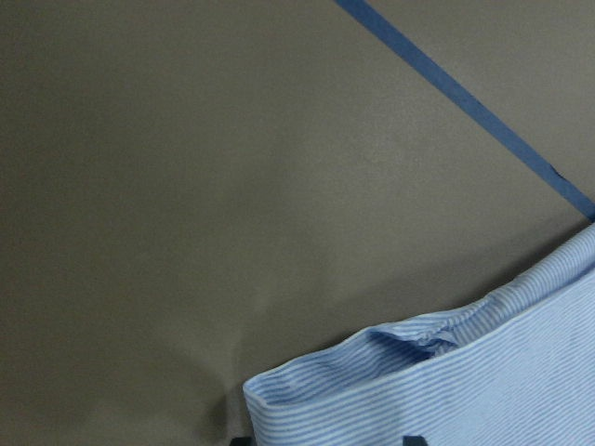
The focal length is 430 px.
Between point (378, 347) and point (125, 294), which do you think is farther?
point (378, 347)

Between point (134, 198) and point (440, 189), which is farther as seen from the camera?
point (440, 189)

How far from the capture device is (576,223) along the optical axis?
0.789 ft

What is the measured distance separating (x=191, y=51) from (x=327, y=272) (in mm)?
103

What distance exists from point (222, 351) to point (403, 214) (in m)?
0.099

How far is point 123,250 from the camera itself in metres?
0.157

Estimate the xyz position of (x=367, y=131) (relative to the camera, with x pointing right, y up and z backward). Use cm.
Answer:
(3.1, 4.1, -19.1)

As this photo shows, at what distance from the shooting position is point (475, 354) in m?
0.202

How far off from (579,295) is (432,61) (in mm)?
146

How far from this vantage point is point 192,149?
0.541 feet

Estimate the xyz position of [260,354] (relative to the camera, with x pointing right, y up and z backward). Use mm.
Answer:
(-15, -52, -175)

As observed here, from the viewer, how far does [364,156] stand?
19.0 centimetres

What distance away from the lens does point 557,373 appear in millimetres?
227

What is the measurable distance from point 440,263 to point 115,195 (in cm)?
14.5

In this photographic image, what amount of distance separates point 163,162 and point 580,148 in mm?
221

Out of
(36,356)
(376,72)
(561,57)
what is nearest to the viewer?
(36,356)

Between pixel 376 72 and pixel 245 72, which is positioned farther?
pixel 376 72

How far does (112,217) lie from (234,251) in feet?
0.152

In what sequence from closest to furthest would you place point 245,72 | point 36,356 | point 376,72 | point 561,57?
point 36,356, point 245,72, point 376,72, point 561,57

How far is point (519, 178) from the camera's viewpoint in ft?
0.735

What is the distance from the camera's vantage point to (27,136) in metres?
0.145

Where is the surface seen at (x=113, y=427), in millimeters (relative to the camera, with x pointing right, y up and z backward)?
(-66, -73, -156)

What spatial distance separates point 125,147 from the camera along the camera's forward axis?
157mm
